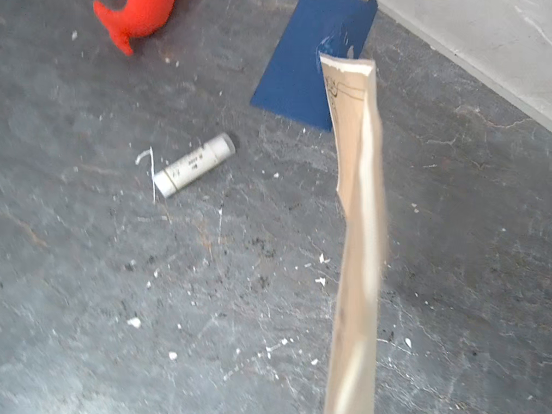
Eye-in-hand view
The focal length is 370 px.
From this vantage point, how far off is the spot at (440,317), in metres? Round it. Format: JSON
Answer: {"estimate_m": 0.37}
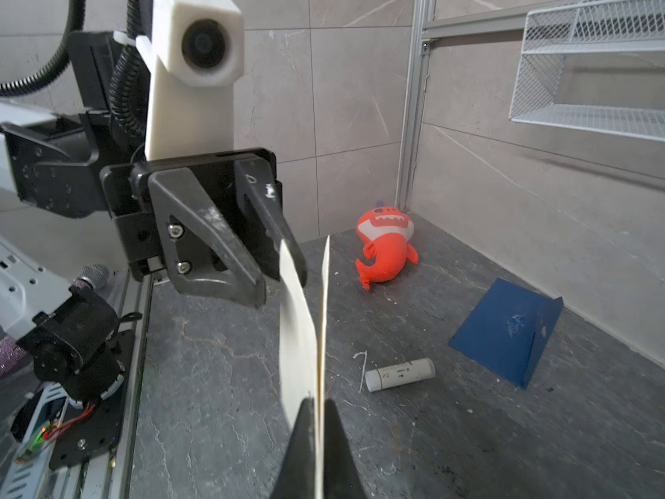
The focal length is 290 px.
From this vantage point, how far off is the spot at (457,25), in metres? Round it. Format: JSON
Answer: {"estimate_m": 0.61}
